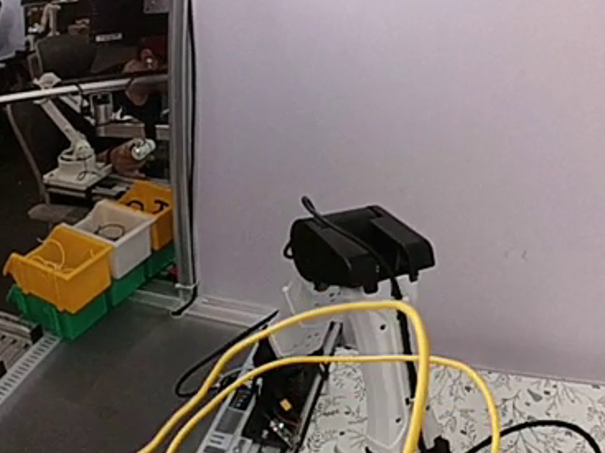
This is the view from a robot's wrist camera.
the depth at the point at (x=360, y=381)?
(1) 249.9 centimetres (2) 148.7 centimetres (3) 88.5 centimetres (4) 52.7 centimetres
(3) 88.5 centimetres

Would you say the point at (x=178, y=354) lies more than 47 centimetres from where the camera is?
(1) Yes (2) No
(1) Yes

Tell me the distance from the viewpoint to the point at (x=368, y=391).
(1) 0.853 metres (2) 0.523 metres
(2) 0.523 metres

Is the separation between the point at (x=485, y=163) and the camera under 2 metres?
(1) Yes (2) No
(1) Yes

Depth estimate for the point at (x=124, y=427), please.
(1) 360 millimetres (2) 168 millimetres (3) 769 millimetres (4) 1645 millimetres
(3) 769 millimetres

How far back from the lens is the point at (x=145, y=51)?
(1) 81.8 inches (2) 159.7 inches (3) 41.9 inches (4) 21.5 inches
(3) 41.9 inches

